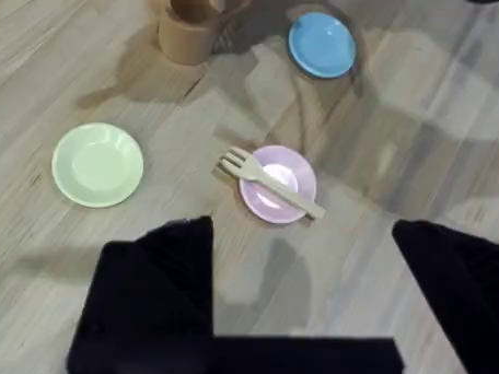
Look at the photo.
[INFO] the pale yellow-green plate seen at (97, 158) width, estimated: 0.078 m
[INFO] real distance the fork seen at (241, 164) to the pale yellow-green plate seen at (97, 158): 0.133 m
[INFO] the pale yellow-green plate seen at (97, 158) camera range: 0.366 m
